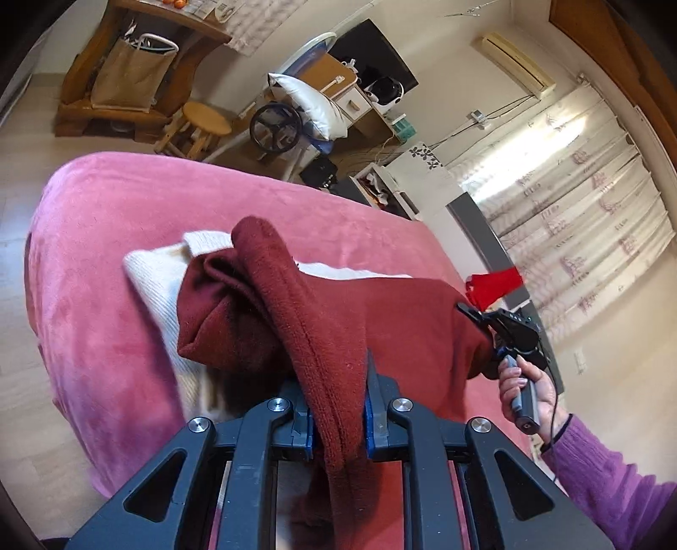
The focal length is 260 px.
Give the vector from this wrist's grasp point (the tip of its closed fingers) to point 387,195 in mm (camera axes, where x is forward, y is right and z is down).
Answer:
(1755, 375, -728)

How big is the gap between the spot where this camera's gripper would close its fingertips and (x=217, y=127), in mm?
1107

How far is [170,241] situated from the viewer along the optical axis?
17.9 centimetres

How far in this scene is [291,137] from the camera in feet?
2.813

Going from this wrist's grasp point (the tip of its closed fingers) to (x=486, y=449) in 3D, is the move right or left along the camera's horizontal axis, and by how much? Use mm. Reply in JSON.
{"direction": "right", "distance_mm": 42}

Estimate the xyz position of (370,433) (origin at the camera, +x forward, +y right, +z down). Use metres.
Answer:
(0.073, 0.010, 0.046)

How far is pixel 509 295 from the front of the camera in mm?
1633

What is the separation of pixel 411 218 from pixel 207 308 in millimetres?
1845

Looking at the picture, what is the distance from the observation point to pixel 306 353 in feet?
0.285

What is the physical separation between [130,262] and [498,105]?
2.549m

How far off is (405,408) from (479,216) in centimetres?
200.3

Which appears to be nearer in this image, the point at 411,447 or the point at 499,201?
the point at 411,447

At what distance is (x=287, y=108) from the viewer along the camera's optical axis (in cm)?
77.1

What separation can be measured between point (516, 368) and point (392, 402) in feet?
1.001

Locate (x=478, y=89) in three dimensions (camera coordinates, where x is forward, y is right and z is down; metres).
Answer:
(1.557, 1.245, -1.746)

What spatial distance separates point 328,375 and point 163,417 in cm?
10.7

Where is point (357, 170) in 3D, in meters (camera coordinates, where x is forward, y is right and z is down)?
(2.068, 0.166, -0.991)

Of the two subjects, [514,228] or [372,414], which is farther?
[514,228]

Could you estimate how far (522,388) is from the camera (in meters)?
0.262

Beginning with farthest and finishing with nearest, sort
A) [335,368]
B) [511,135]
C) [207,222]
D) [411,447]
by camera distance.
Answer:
[511,135] → [207,222] → [335,368] → [411,447]

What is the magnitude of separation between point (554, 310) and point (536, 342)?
1794 millimetres

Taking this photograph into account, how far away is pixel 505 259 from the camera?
163.4cm

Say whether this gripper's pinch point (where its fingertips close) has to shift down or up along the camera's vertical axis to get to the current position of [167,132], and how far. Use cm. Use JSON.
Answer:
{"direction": "up", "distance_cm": 68.2}

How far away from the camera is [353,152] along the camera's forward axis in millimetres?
2089

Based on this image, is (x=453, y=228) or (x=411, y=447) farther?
(x=453, y=228)

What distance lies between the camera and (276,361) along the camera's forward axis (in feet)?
0.358

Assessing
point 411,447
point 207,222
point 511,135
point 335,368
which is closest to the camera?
point 411,447
